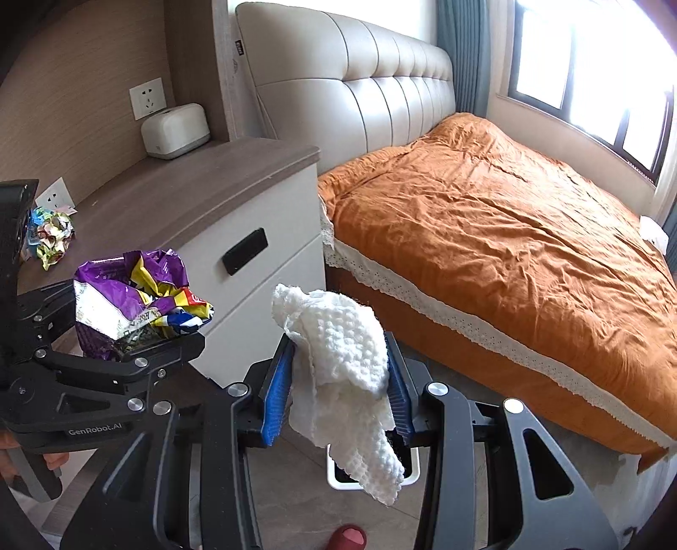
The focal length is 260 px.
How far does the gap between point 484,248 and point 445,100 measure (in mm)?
1325

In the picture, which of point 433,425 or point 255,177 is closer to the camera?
point 433,425

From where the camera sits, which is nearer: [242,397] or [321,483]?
[242,397]

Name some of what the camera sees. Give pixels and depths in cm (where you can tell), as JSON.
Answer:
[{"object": "white trash bin", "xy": [346, 477]}, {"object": "white crumpled paper towel", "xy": [343, 381], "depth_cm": 9.2}, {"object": "white tissue box", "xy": [176, 129], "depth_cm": 35.2}, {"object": "orange cover", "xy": [507, 237], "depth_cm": 63.5}, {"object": "crumpled colourful wrapper", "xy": [53, 233]}, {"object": "wood-topped white nightstand", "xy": [203, 199], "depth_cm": 26.1}]

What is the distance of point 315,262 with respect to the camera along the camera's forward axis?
514mm

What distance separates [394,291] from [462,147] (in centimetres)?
94.8

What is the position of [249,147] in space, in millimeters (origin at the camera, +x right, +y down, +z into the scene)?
(-145, -216, 374)

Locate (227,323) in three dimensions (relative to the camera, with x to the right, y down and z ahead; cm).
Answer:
(-16.6, 7.0, 36.5)

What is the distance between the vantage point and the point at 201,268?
286 mm

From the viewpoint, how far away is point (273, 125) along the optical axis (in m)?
0.58

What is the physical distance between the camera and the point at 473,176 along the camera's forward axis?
0.87m

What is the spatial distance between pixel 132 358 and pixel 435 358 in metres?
0.86

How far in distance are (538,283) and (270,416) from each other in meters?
0.70

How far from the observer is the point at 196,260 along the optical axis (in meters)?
0.27

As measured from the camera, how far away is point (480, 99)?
1.45 m

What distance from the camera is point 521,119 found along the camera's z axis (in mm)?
1383

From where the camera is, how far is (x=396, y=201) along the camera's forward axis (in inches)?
28.28

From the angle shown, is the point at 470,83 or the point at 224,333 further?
the point at 470,83
